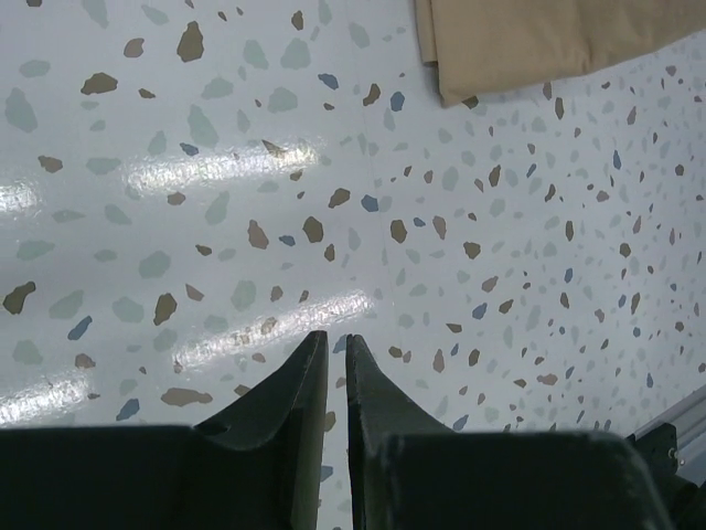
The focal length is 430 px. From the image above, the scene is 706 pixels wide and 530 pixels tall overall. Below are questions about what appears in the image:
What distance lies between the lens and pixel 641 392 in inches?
20.41

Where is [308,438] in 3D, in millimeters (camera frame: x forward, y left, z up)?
(105, 13, -42)

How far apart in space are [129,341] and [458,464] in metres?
0.27

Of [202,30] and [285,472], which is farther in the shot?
[202,30]

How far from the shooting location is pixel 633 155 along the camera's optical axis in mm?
468

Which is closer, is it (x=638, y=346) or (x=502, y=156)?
(x=502, y=156)

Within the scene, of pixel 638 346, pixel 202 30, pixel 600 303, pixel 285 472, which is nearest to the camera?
pixel 285 472

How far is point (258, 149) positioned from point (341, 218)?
2.95 inches

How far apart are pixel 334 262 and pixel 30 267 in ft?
0.60

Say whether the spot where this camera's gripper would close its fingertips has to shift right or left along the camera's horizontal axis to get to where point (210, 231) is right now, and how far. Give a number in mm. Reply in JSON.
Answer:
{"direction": "left", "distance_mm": 88}

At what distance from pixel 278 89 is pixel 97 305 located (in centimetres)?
17.6

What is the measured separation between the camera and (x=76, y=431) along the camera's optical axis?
33mm

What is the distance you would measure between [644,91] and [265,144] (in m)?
0.43

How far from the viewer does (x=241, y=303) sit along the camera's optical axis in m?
0.29

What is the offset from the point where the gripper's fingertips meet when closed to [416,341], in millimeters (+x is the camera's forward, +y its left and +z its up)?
(209, -55, -36)

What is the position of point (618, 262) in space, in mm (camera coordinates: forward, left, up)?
(474, -287, 7)

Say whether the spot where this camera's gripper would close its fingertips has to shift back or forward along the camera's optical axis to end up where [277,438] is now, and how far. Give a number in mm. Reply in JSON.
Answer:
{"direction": "back", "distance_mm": 81}

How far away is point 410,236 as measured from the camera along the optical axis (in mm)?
345

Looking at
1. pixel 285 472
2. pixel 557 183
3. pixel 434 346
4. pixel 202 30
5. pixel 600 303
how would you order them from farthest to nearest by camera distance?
pixel 600 303 > pixel 557 183 > pixel 434 346 > pixel 202 30 > pixel 285 472

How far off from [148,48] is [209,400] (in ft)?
0.72

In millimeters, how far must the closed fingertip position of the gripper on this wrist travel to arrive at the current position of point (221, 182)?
170

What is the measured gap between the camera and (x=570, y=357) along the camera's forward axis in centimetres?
45.1

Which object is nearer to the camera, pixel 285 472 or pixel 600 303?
pixel 285 472

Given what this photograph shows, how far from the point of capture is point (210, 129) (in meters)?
0.27

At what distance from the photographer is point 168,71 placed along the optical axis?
0.835ft

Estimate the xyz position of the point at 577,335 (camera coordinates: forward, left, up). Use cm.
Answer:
(45.3, -23.0, -7.0)

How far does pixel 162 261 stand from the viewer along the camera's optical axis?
10.37 inches
